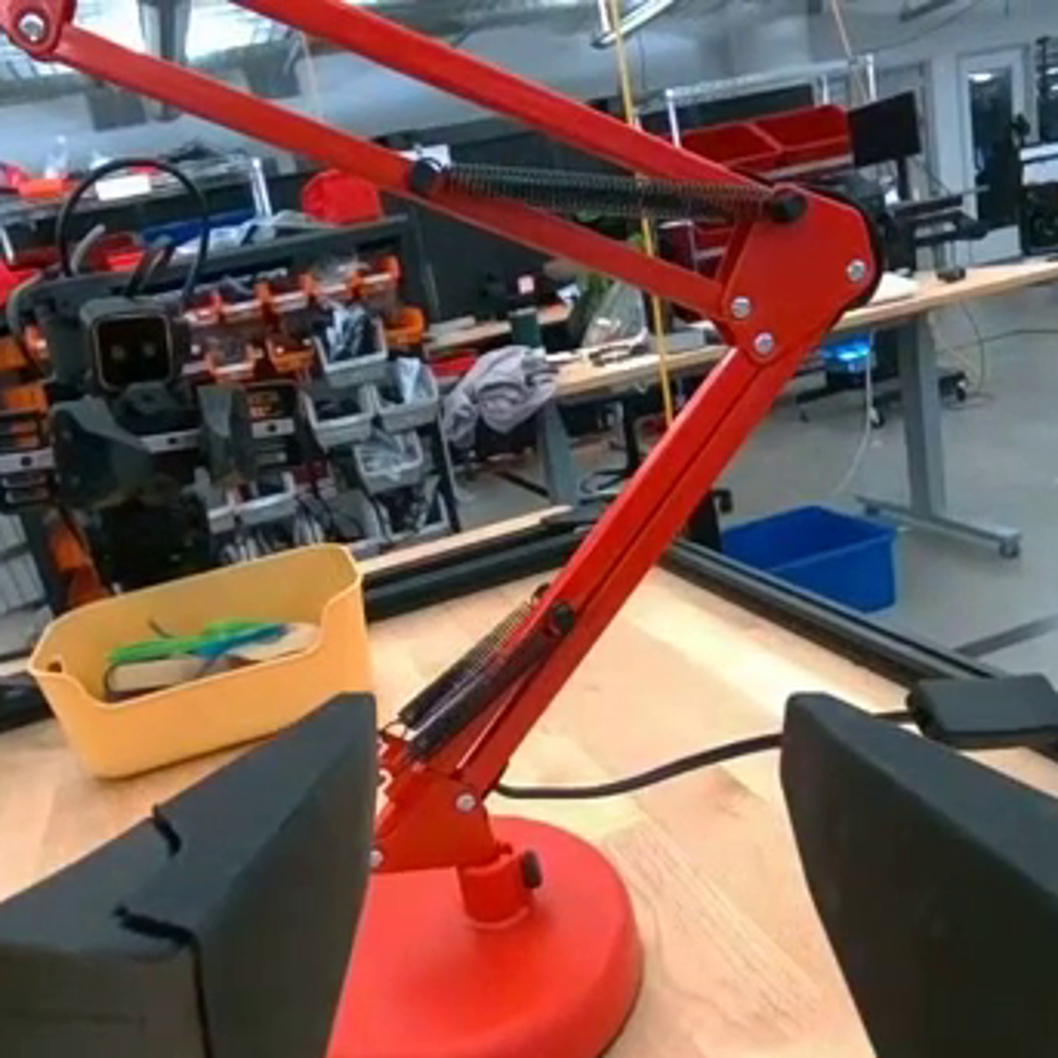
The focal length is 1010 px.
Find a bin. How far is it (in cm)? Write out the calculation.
Location: (223, 717)
Edges: (49, 707), (363, 616)
Size in pixels = √((363 − 49)² + (707 − 616)²) = 327 px
Real size ≈ 18.6 cm
Depth = focal length × real size / size in pixels = 1010 × 18.6 / 327 = 57.4 cm
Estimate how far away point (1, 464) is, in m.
0.554
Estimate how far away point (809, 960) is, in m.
0.341
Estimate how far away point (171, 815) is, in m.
0.075
